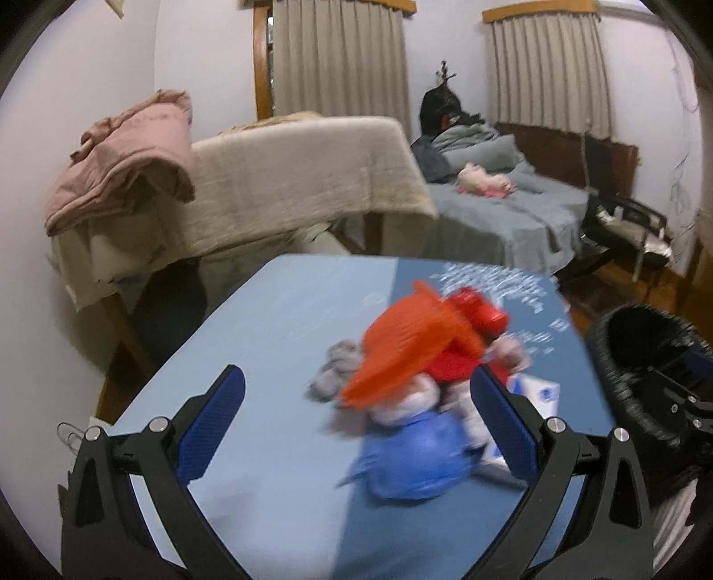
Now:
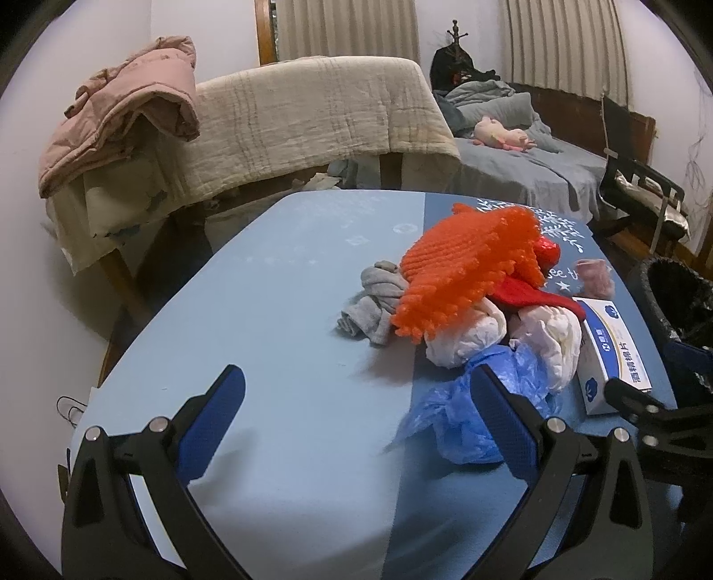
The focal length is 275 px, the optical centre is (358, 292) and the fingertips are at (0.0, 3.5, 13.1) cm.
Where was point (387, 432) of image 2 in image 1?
[339, 473]
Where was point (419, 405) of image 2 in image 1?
[364, 454]
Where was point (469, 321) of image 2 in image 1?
[404, 394]
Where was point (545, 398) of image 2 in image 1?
[461, 453]
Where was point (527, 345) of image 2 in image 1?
[451, 411]
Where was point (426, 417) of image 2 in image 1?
[368, 463]
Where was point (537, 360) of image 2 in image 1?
[457, 424]
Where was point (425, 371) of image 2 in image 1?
[372, 429]
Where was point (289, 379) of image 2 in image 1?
[269, 431]
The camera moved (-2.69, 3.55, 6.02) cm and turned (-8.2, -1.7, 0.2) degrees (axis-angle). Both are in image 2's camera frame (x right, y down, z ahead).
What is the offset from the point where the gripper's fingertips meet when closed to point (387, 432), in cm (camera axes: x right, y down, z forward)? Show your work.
Match in image 1: (339, 473)
Lens distortion: too large to triangulate
Depth: about 15.3 cm
Right of the camera: about 1.8 cm
Down from the camera: about 8.6 cm
Offset = (right, down, depth) - fingertips = (1.8, 8.6, 15.3) - (0.0, 3.5, 13.1) = (1.8, 5.1, 2.2) cm
Would closing now pinch that exact spot? no
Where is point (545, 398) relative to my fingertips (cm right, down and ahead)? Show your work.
Match in image 1: (461, 453)
Lens distortion: too large to triangulate
Depth: about 14.2 cm
Right of the camera: about 12.5 cm
Down from the camera: about 7.1 cm
Offset = (right, down, depth) - fingertips = (12.5, 7.1, 14.2) - (0.0, 3.5, 13.1) = (12.5, 3.6, 1.1) cm
Would closing now pinch that exact spot? no
